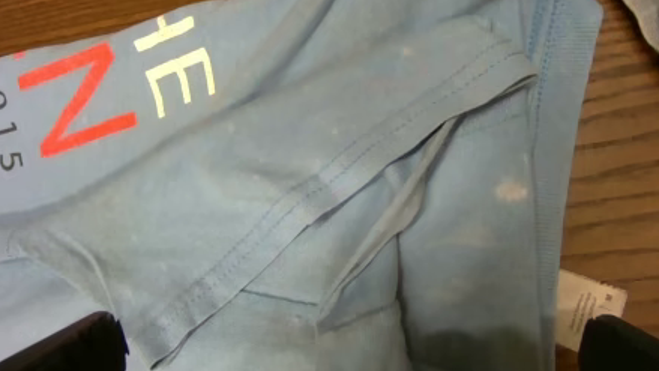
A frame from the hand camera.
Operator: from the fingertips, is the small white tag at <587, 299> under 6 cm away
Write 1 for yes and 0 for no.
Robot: 0
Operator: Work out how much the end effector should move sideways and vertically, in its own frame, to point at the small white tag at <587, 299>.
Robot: 8.6 cm to the right / 4.8 cm down
